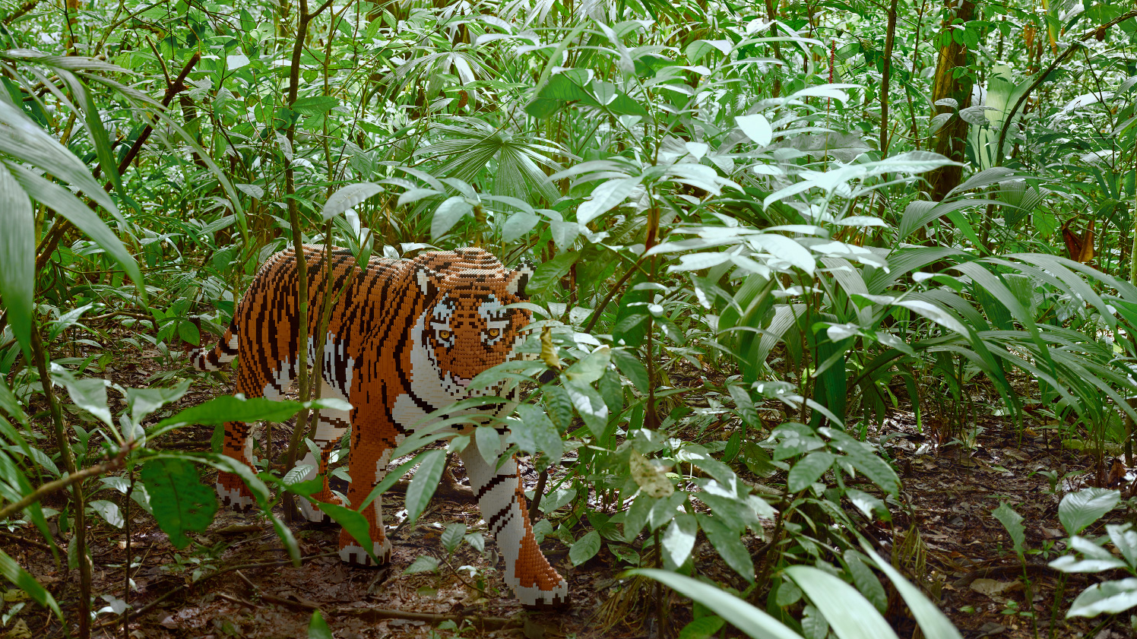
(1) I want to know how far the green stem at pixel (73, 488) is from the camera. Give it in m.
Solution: 2.795 m
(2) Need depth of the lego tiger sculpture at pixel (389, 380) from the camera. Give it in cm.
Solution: 319.7 cm
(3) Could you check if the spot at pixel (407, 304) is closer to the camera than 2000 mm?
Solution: No
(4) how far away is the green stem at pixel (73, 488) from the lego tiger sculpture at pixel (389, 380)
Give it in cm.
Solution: 81.2 cm
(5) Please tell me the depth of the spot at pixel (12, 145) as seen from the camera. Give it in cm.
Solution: 205.4 cm
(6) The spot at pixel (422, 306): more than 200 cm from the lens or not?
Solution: Yes
